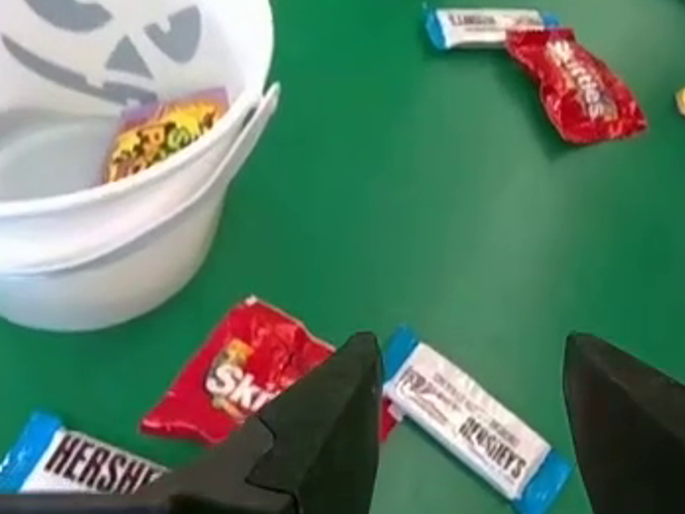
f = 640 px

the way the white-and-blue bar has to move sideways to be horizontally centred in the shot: left.
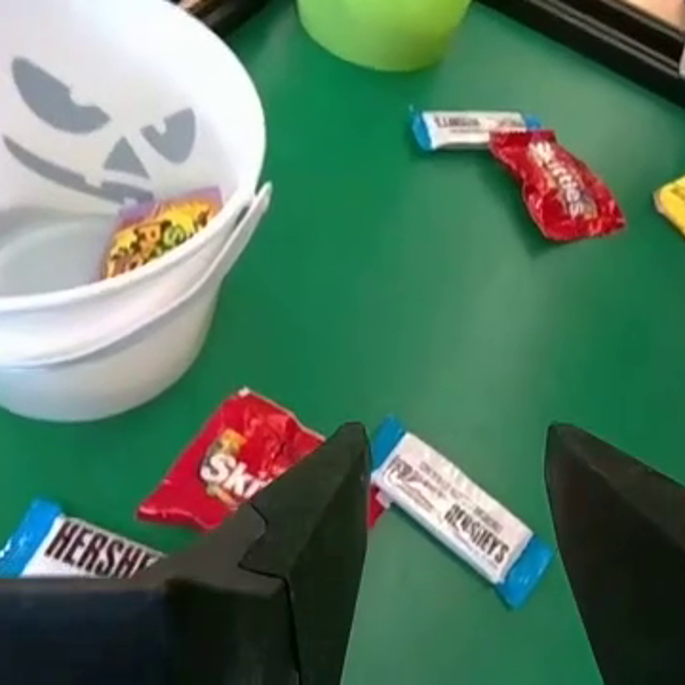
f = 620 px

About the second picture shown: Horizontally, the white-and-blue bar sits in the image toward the right.
